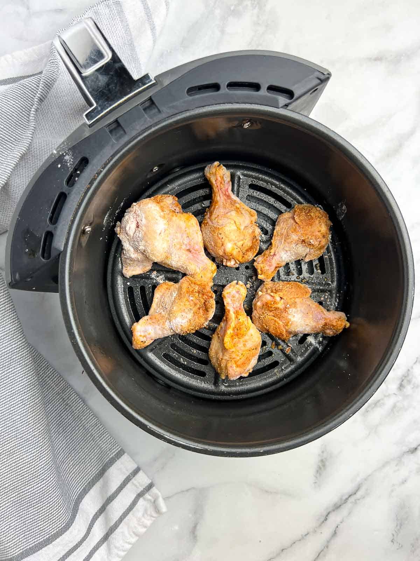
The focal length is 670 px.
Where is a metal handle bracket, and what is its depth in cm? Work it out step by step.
Location: (97, 70)
Edges: (69, 28), (120, 103)
Apparent span = sqrt((120 - 69)^2 + (103 - 28)^2) = 91 px
True span ≈ 5.8 cm
Distance = focal length * true span / apparent span = 670 * 5.8 / 91 = 42.7 cm
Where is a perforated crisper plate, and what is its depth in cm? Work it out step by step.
Location: (195, 346)
Edges: (186, 390), (274, 173)
Apparent span = sqrt((274 - 186)^2 + (390 - 173)^2) = 234 px
True span ≈ 18.5 cm
Distance = focal length * true span / apparent span = 670 * 18.5 / 234 = 53.0 cm
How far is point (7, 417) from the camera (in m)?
0.499
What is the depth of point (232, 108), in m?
0.432
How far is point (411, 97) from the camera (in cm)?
56.2
